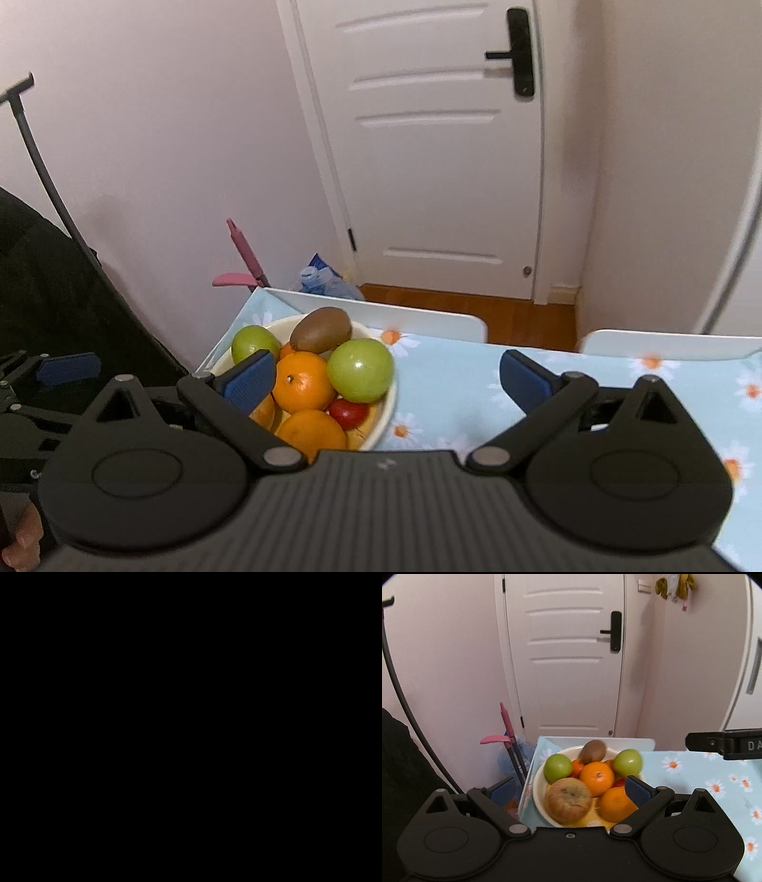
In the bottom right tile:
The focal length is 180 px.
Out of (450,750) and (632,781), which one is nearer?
(632,781)

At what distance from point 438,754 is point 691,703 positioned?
41.61 inches

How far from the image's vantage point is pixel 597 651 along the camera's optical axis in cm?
104.4

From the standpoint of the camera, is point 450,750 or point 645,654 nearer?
point 450,750

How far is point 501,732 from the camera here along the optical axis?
3.864 feet

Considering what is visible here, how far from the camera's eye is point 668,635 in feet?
2.362

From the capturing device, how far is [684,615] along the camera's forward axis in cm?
51.7

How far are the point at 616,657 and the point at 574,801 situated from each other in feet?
3.520

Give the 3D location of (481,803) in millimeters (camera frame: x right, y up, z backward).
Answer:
(-45, -33, -76)

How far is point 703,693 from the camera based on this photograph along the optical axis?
20.16 inches

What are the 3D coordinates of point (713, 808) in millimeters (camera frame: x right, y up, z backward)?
(73, -36, -63)

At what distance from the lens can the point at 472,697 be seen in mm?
810

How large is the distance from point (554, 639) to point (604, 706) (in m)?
0.611

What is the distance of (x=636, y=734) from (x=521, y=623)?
1229mm

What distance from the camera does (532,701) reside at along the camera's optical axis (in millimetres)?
1309

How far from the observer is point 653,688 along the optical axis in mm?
1034

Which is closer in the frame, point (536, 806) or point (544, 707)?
point (536, 806)

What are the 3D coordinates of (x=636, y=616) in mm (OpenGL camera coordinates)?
(412, 767, -866)

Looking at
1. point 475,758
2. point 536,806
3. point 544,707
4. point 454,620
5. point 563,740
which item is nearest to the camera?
point 536,806

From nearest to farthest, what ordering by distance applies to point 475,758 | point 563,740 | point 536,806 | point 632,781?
point 632,781 → point 536,806 → point 563,740 → point 475,758

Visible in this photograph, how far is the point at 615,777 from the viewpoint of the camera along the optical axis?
30.9cm

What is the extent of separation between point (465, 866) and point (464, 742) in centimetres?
87.0

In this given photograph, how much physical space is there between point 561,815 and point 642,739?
0.257 meters
